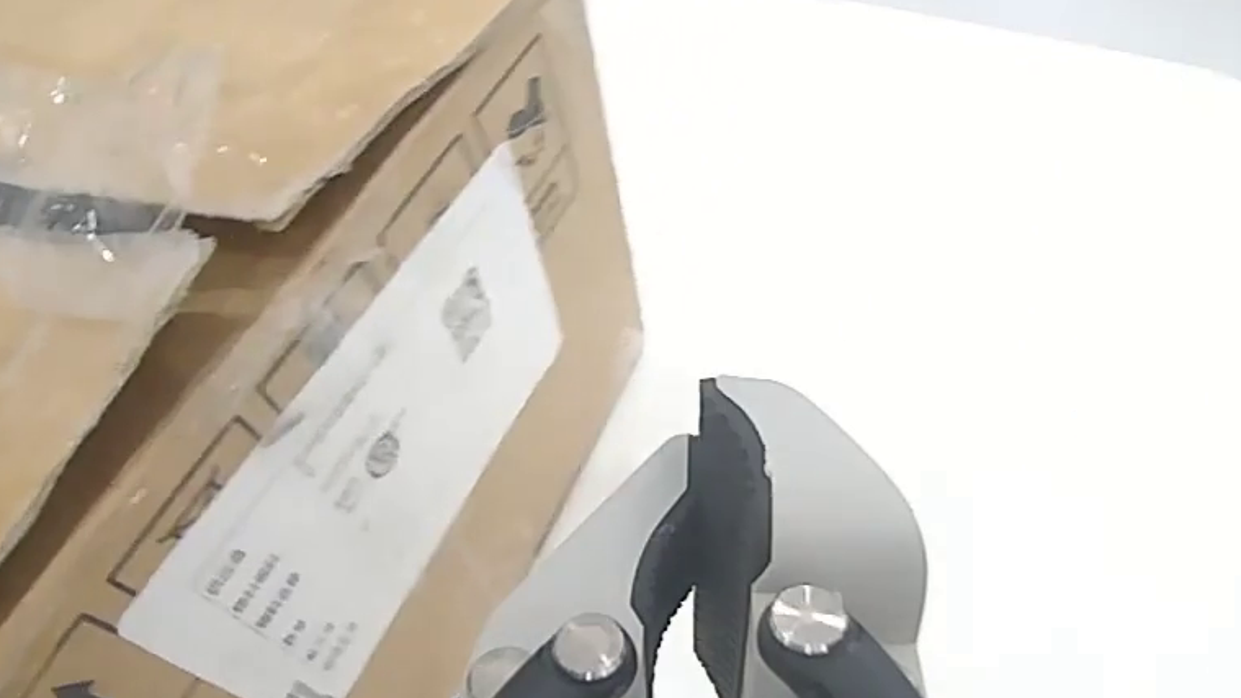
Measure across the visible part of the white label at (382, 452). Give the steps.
Actual size ≈ 12.7 cm
Edge pixels: (216, 683), (535, 241)
Size in the image = √((535 − 216)² + (683 − 241)²) = 545 px
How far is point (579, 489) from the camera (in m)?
0.30
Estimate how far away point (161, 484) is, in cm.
12.7
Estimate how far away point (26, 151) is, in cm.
15.0
